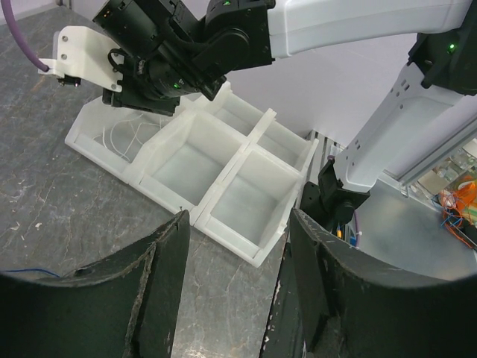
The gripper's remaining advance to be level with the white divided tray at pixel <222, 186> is 204 millimetres.
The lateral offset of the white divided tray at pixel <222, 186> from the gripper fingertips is 29 millimetres left.
